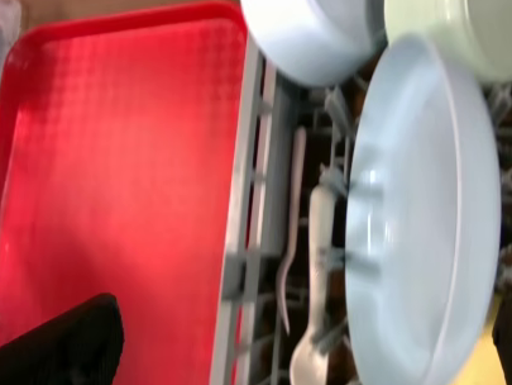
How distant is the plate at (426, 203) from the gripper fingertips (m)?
About 0.159 meters
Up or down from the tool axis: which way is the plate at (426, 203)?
Down
